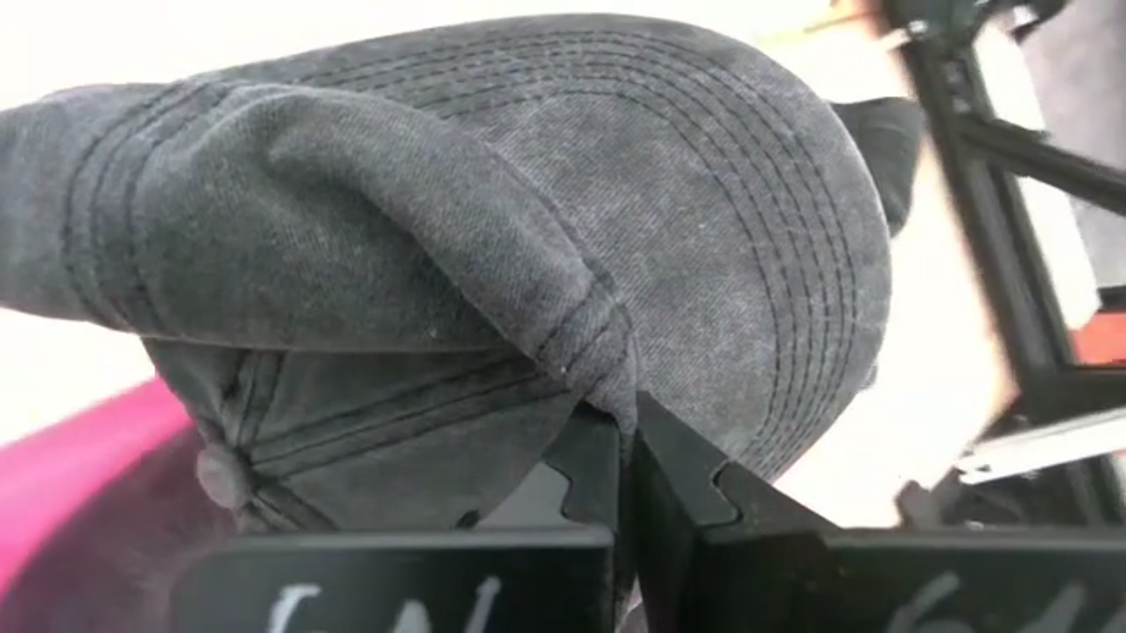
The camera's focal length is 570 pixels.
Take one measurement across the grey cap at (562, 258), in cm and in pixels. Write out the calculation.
True size ≈ 15.0 cm
Edges: (113, 327), (880, 210)
Size in pixels = √((880 - 113)² + (327 - 210)²) = 776 px
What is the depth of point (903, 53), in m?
0.465
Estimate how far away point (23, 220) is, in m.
0.101
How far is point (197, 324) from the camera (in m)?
0.100
